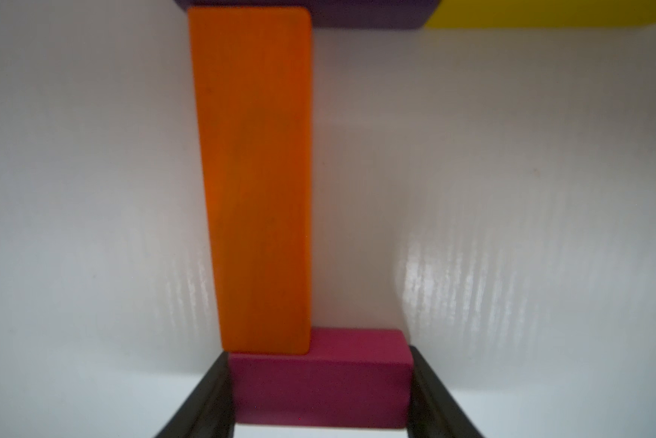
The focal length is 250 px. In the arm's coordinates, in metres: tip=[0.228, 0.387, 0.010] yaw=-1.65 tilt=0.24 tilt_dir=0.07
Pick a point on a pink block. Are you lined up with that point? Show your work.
Pink block: pixel (344, 385)
Spot straight below the gripper: (317, 366)
Gap right in the image: about 0.010 m
Gap up in the image: about 0.004 m
Image right, in the arm's axes = (cos(yaw), sin(yaw)) = (cos(-1.65), sin(-1.65)) = (-0.079, -0.997)
Image up, in the arm's axes = (-sin(yaw), cos(yaw)) = (0.997, -0.079)
Move = gap right * image right + gap up * image up = 0.010 * (-0.079, -0.997) + 0.004 * (0.997, -0.079) = (0.003, -0.010) m
New position = tip + move = (0.228, 0.387) + (0.003, -0.010) = (0.231, 0.377) m
Length of the move = sqrt(0.003^2 + (-0.010)^2) = 0.010 m
Lined up (within 0.02 m)? 0.010 < 0.02, so yes
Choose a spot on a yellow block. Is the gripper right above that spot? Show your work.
Yellow block: pixel (474, 16)
Spot straight below the gripper: (317, 366)
Gap right in the image: about 0.043 m
Gap up in the image: about 0.107 m
Image right, in the arm's axes = (cos(yaw), sin(yaw)) = (cos(-1.65), sin(-1.65)) = (-0.079, -0.997)
Image up, in the arm's axes = (-sin(yaw), cos(yaw)) = (0.997, -0.079)
Move = gap right * image right + gap up * image up = 0.043 * (-0.079, -0.997) + 0.107 * (0.997, -0.079) = (0.103, -0.051) m
New position = tip + move = (0.228, 0.387) + (0.103, -0.051) = (0.331, 0.336) m
Length of the move = sqrt(0.103^2 + (-0.051)^2) = 0.115 m
Lined up (within 0.02 m)? 0.115 >= 0.02, so no
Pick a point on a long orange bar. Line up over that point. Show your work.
Long orange bar: pixel (249, 44)
Spot straight below the gripper: (317, 366)
Gap right in the image: about -0.017 m
Gap up in the image: about 0.096 m
Image right, in the arm's axes = (cos(yaw), sin(yaw)) = (cos(-1.65), sin(-1.65)) = (-0.079, -0.997)
Image up, in the arm's axes = (-sin(yaw), cos(yaw)) = (0.997, -0.079)
Move = gap right * image right + gap up * image up = -0.017 * (-0.079, -0.997) + 0.096 * (0.997, -0.079) = (0.097, 0.009) m
New position = tip + move = (0.228, 0.387) + (0.097, 0.009) = (0.325, 0.396) m
Length of the move = sqrt(0.097^2 + 0.009^2) = 0.097 m
Lined up to begin with (within 0.02 m)? 0.097 >= 0.02, so no
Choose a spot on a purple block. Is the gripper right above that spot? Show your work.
Purple block: pixel (404, 14)
Spot straight below the gripper: (317, 366)
Gap right in the image: about 0.022 m
Gap up in the image: about 0.104 m
Image right, in the arm's axes = (cos(yaw), sin(yaw)) = (cos(-1.65), sin(-1.65)) = (-0.079, -0.997)
Image up, in the arm's axes = (-sin(yaw), cos(yaw)) = (0.997, -0.079)
Move = gap right * image right + gap up * image up = 0.022 * (-0.079, -0.997) + 0.104 * (0.997, -0.079) = (0.102, -0.030) m
New position = tip + move = (0.228, 0.387) + (0.102, -0.030) = (0.330, 0.357) m
Length of the move = sqrt(0.102^2 + (-0.030)^2) = 0.106 m
Lined up (within 0.02 m)? 0.106 >= 0.02, so no
